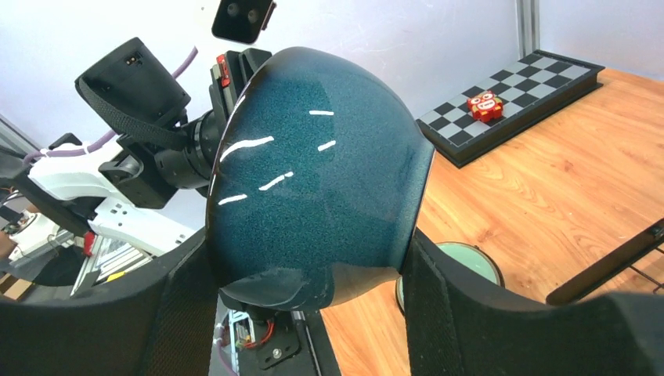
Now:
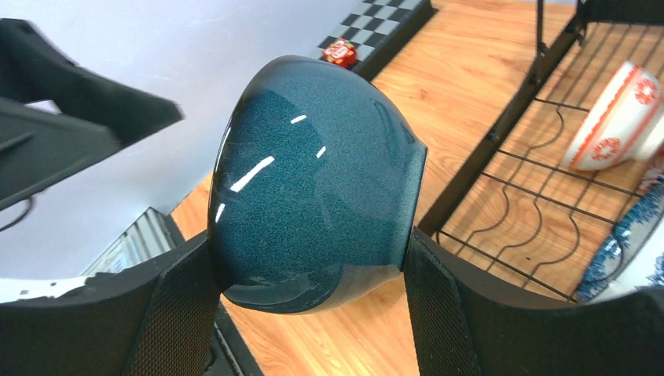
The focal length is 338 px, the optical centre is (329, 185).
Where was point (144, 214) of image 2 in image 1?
hidden
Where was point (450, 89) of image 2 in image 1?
[602, 169]
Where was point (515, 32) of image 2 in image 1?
out of view
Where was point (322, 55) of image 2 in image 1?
[467, 103]
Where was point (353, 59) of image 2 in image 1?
[498, 114]
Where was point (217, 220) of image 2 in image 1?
moved
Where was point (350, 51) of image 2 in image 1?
[497, 105]
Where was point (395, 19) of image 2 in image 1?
[552, 84]
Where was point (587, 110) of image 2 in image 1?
out of view
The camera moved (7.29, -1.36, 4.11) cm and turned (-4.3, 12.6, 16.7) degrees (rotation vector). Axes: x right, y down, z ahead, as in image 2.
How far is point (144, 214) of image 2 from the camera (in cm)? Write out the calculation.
Same point in image 1: hidden, so can't triangulate
Depth by eye ≈ 72.6 cm
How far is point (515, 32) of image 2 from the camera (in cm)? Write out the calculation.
Same point in image 1: out of view, so can't triangulate
Depth by eye ≈ 54.0 cm
